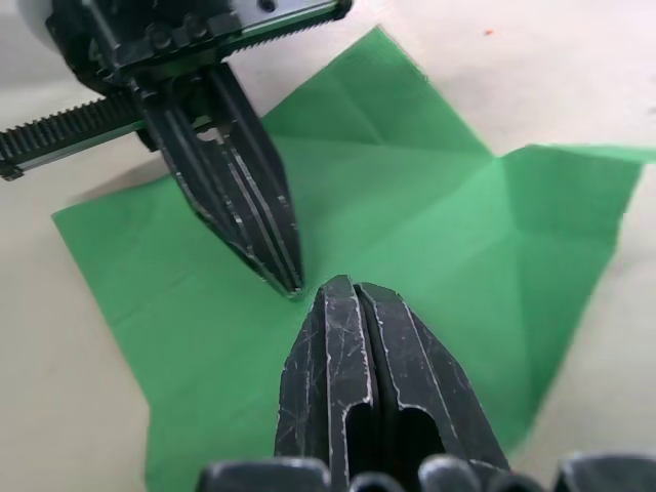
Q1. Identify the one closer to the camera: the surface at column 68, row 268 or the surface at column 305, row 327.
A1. the surface at column 305, row 327

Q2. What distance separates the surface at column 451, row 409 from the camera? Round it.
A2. ~6 centimeters

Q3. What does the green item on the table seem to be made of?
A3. It seems to be made of paper.

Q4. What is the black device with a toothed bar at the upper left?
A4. It is another robot gripper.

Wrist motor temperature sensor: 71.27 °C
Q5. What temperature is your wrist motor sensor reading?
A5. My wrist motor sensor is reading 71.27 °C.

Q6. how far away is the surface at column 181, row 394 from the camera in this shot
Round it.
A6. ~11 centimeters

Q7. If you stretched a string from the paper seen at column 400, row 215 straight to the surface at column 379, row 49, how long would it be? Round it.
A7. ~10 centimeters

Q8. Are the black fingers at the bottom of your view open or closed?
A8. They are closed, or very nearly so.

